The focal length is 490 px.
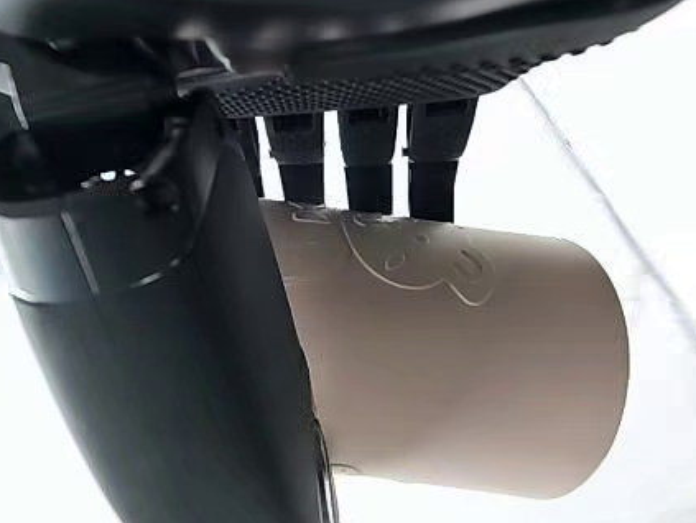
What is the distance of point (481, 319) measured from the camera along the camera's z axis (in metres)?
0.119

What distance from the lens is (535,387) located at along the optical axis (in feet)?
0.391

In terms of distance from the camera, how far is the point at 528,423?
11.9 cm

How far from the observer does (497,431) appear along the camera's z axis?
0.388 ft

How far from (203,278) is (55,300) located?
0.018 m

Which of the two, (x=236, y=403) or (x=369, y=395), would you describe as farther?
(x=369, y=395)

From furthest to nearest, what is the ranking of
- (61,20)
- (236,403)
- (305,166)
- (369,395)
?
(305,166) → (369,395) → (236,403) → (61,20)

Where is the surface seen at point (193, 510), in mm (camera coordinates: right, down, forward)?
(-24, 38, 77)

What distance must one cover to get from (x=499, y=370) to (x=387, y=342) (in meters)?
0.027

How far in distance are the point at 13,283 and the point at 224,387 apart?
0.030 meters

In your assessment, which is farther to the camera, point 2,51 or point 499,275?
point 499,275

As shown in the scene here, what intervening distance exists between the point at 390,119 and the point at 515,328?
2.33 inches

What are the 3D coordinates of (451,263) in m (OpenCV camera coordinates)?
(0.024, 0.000, 0.122)

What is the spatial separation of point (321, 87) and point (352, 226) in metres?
0.051

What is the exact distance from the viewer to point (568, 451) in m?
0.121

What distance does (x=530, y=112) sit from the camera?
719mm

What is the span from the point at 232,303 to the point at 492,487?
8.9 cm

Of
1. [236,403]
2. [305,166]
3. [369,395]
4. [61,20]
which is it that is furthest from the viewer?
[305,166]

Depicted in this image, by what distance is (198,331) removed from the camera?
64 millimetres

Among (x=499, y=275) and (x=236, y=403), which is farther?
(x=499, y=275)

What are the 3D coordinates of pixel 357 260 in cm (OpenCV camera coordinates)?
(0.2, 0.0, 11.6)

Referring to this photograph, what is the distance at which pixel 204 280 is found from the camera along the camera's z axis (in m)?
0.062

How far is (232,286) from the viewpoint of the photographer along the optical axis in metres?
0.066
